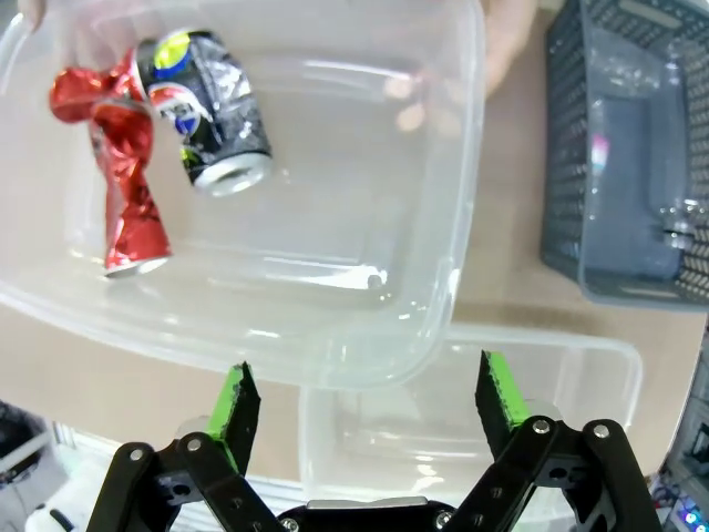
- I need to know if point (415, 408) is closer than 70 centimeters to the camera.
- Yes.
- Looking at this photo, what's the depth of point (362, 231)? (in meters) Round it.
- The camera is 0.41 meters from point (362, 231).
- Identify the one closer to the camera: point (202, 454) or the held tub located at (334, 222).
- Should be point (202, 454).
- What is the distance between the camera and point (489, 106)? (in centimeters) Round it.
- Around 39 centimeters.
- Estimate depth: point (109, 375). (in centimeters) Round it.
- I'd estimate 48 centimeters.
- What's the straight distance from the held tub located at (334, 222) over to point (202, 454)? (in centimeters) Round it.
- roughly 34 centimeters
